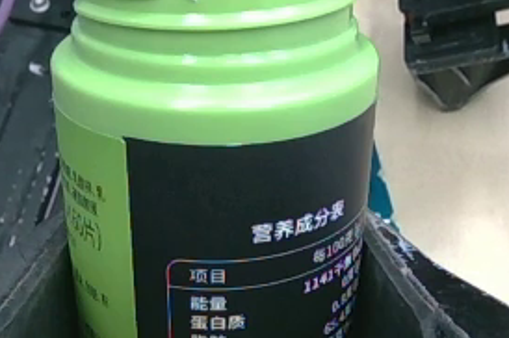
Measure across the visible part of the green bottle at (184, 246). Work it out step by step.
Real span ~ 4.4 cm
Edges: (71, 246), (361, 246)
Span in the image = 361 - 71 = 290 px
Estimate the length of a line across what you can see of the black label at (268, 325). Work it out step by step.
Real span ~ 3.4 cm
Edges: (137, 333), (352, 321)
Span in the image = sqrt((352 - 137)**2 + (333 - 321)**2) = 215 px
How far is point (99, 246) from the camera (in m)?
0.105
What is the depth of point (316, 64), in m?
0.095
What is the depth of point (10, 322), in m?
0.088
